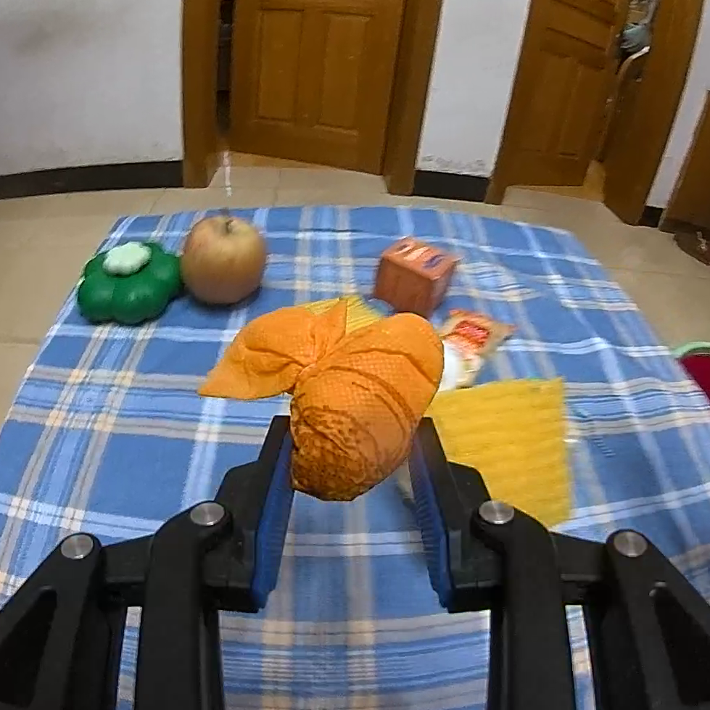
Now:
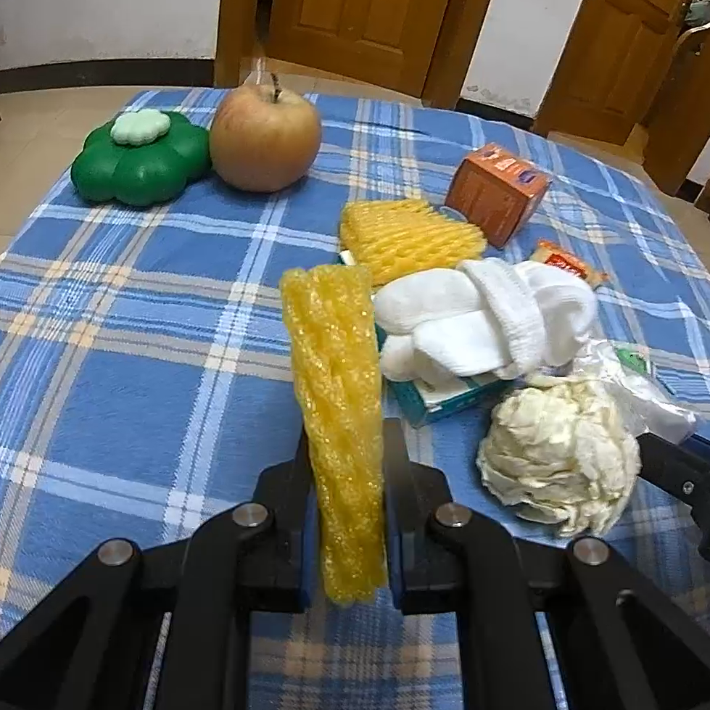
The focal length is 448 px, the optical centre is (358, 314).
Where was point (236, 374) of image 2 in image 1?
[219, 442]
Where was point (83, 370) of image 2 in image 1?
[107, 448]
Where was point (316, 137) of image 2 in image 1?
[263, 256]
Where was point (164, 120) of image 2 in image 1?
[145, 252]
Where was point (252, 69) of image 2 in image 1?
[219, 164]
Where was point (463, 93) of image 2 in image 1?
[419, 165]
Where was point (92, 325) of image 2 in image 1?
[110, 416]
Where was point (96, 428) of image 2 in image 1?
[121, 487]
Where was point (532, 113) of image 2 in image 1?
[488, 173]
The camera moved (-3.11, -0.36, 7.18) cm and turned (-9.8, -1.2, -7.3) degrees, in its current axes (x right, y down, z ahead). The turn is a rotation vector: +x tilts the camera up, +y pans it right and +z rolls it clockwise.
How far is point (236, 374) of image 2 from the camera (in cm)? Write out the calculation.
In image 1: (219, 442)
Lens distortion: too large to triangulate
Depth ≈ 18.0 cm
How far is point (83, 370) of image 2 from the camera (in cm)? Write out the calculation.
In image 1: (107, 448)
Lens distortion: too large to triangulate
Depth ≈ 16.4 cm
